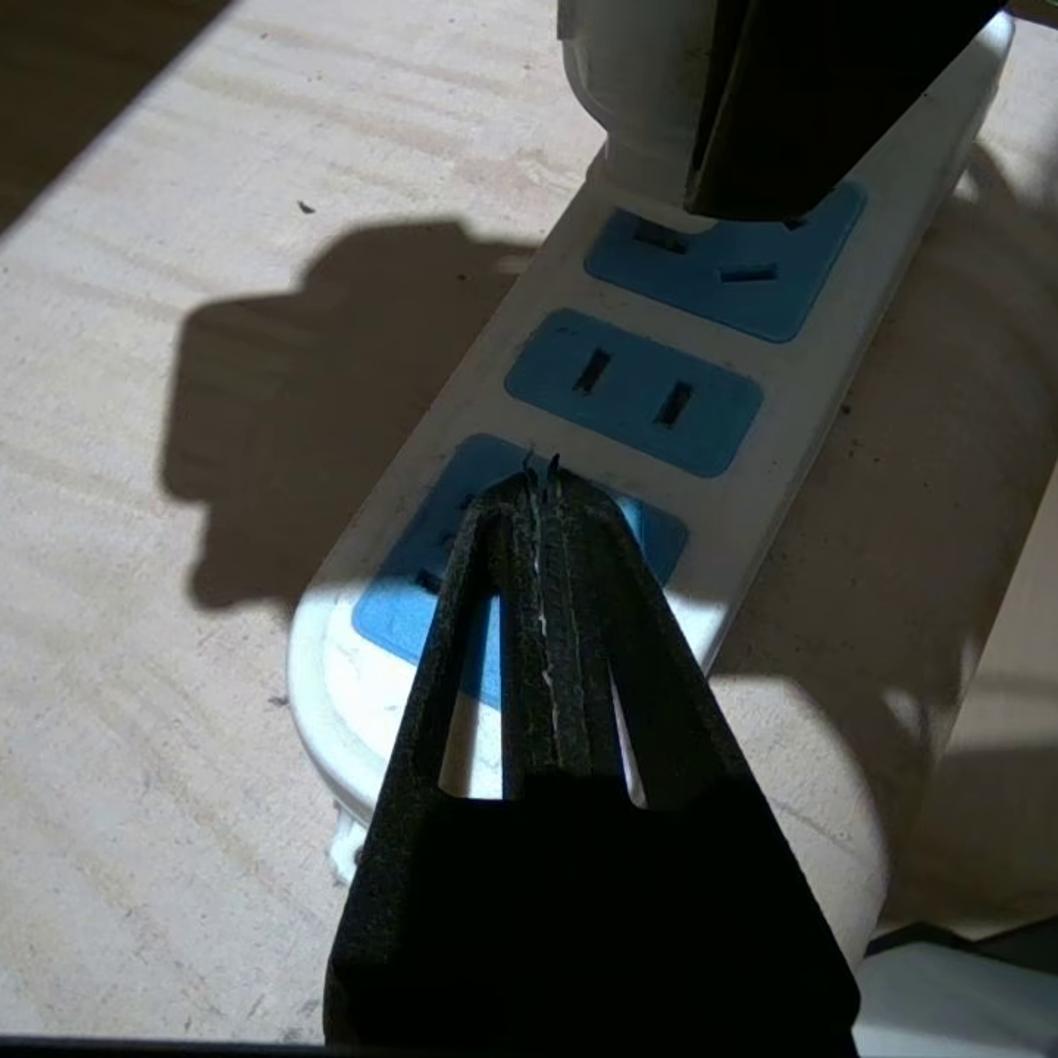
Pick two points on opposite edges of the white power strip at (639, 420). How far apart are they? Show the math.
Physical size ≈ 5.4 cm
Edge pixels: (492, 320), (782, 518)
Size in pixels = √((782 − 492)² + (518 − 320)²) = 351 px
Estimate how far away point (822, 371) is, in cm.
14.9
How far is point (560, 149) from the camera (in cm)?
22.1
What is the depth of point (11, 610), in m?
0.178
